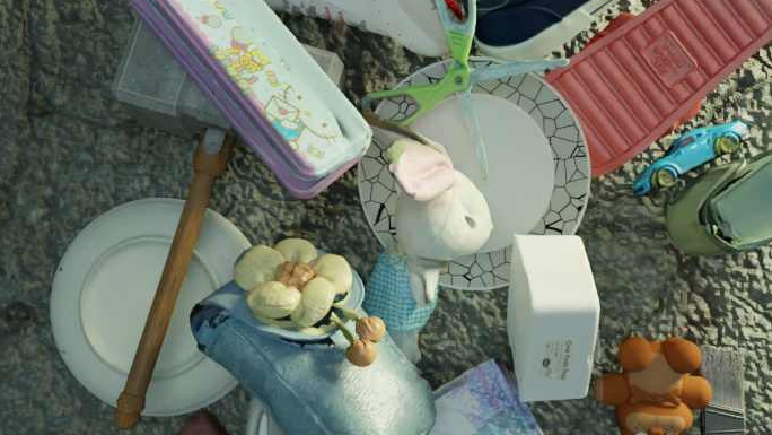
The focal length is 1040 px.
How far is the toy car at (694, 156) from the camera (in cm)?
84.7
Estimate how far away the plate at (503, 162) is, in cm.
84.6
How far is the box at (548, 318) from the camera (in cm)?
80.9
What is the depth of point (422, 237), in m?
0.757
